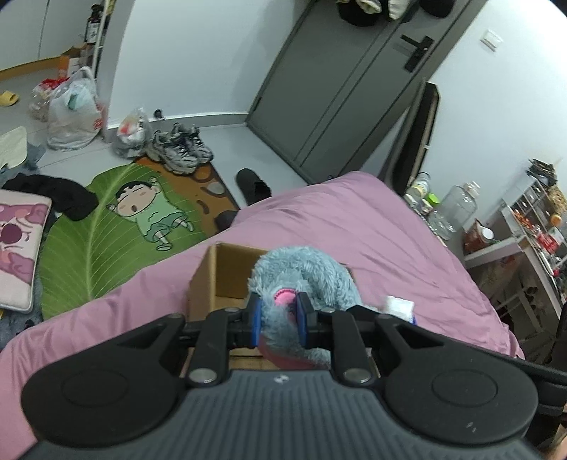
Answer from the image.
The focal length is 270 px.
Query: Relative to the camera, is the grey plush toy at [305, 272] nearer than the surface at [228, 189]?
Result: yes
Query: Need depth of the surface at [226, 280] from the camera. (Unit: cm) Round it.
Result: 26 cm
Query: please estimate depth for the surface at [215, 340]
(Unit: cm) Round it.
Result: 8 cm
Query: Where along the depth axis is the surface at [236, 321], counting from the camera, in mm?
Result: 103 mm
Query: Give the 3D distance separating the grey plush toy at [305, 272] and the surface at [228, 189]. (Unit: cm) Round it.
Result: 103 cm
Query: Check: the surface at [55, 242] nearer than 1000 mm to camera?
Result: yes
